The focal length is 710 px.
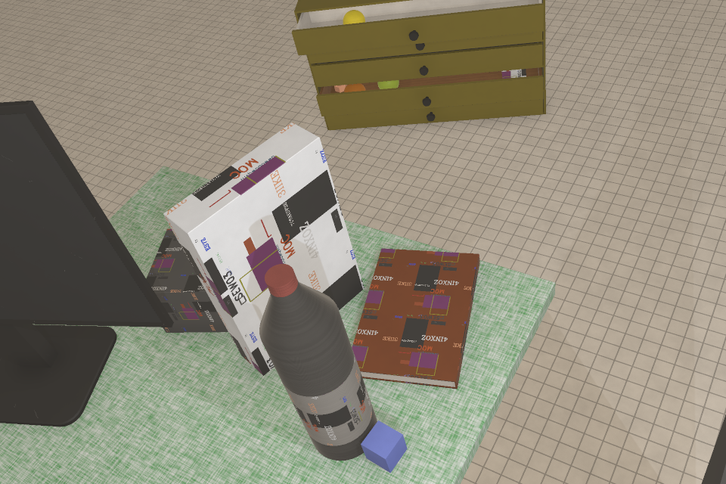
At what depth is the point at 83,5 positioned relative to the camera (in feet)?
11.46

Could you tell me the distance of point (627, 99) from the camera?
7.377 feet

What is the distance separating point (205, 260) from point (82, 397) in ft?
1.18

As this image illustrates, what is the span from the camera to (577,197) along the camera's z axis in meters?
2.00

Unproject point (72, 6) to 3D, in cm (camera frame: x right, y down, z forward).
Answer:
(-143.1, -116.0, 351.3)

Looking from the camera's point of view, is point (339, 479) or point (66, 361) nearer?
point (339, 479)

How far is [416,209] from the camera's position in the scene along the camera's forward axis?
209.2 centimetres

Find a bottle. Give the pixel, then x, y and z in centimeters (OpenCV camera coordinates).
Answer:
(316, 364), at (-4.9, 12.8, 74.5)

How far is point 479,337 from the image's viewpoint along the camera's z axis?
3.220ft

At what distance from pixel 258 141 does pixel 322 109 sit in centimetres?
29.1

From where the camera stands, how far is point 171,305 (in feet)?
3.41

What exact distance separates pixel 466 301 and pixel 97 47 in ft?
8.89

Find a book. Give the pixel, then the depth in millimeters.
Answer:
[417,317], 1003 millimeters

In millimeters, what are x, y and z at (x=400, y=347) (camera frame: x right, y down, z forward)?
(51, 144, 974)

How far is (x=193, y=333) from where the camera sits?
108.5 centimetres

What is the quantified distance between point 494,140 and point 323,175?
1.43 meters

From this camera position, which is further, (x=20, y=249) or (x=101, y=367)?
(x=101, y=367)

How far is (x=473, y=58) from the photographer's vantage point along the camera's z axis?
2.15 m
